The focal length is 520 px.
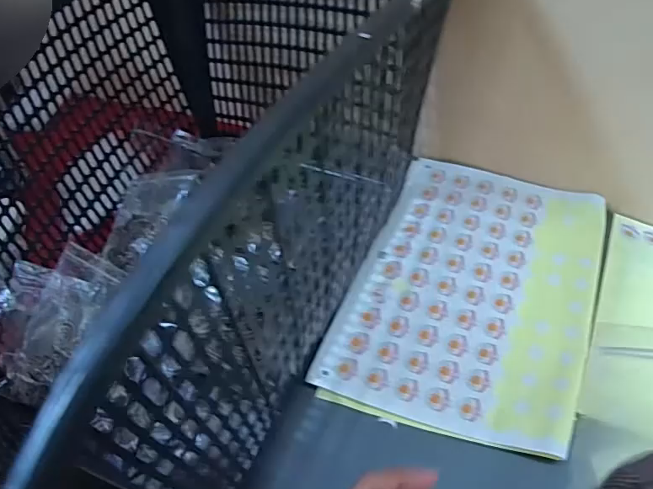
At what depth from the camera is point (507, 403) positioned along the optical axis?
1.422 ft

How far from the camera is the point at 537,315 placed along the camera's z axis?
1.588 feet

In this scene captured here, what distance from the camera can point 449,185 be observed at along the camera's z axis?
61.4 cm

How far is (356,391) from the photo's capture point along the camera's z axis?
18.48 inches

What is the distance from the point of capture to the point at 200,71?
67.0 centimetres

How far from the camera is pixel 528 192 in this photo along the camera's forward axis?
1.954 ft

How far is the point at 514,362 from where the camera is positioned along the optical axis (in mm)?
457

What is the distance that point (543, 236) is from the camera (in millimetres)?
547

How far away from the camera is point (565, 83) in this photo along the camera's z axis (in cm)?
47.1
